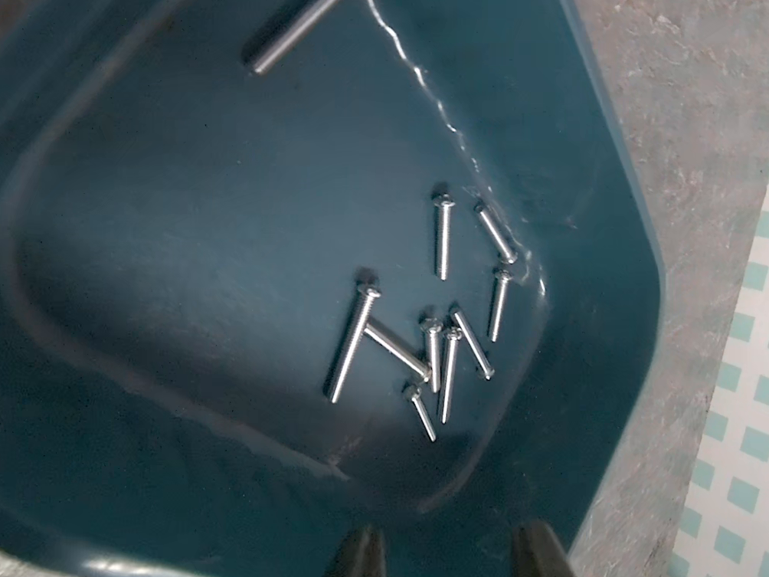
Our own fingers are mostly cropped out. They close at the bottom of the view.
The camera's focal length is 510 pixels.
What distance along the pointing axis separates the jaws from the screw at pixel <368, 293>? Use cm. 10.5 centimetres
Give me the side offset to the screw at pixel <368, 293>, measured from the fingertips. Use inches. 1.0 inches to the left
